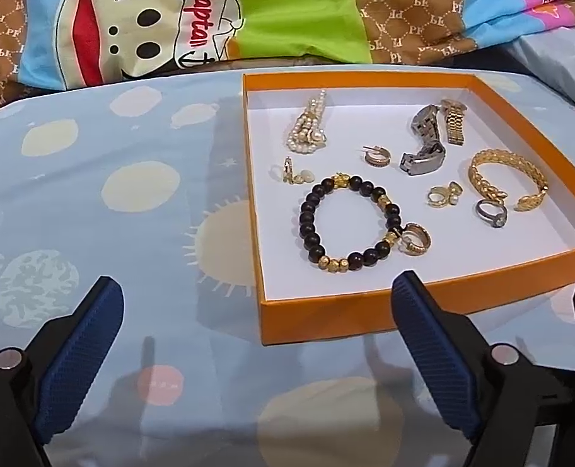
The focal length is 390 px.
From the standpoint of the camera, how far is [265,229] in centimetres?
20.3

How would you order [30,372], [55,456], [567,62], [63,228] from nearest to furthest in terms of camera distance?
[30,372]
[55,456]
[63,228]
[567,62]

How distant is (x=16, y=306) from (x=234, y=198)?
13.6 cm

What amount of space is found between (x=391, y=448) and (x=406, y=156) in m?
0.175

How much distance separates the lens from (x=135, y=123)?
0.907ft

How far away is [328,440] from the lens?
0.131 metres

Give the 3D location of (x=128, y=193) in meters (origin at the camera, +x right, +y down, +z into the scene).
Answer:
(-0.097, -0.023, 0.222)

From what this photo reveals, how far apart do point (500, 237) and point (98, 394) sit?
219mm

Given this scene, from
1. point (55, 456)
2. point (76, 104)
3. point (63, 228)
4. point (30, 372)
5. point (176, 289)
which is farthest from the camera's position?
point (76, 104)

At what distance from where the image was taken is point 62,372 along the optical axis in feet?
0.223

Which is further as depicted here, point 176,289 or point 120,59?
point 120,59

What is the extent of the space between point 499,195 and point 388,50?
0.248m

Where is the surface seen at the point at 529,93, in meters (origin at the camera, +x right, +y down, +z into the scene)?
(0.271, -0.139, 0.346)

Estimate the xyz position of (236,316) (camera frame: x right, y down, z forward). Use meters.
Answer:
(-0.022, 0.037, 0.169)

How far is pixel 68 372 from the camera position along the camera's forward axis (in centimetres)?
7.1

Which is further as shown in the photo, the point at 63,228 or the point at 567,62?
the point at 567,62

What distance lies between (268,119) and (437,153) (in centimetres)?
12.7

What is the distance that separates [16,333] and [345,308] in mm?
151

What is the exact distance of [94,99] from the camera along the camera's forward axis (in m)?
0.307

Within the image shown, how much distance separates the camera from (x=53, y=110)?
0.298 metres

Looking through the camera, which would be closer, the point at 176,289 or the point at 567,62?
the point at 176,289

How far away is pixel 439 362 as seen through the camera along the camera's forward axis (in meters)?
0.084

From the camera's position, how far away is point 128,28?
0.330 m
